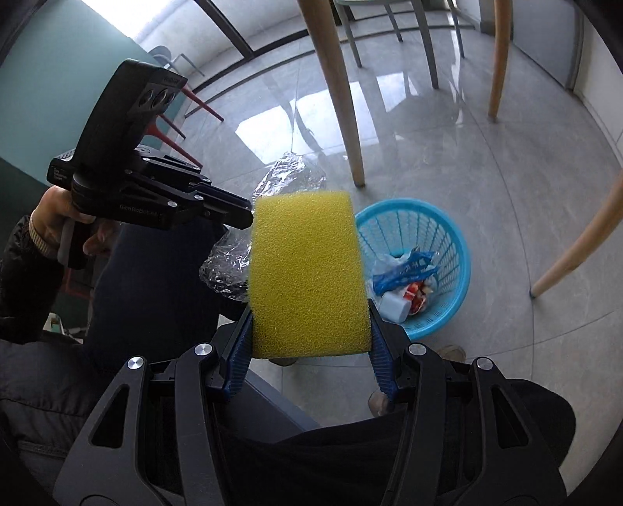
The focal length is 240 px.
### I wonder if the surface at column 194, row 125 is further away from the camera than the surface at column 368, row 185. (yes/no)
Yes

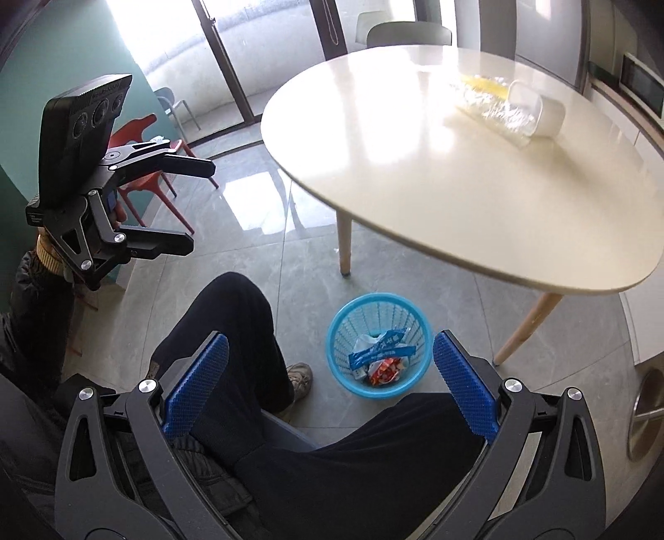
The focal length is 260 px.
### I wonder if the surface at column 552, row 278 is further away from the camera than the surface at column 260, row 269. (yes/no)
No

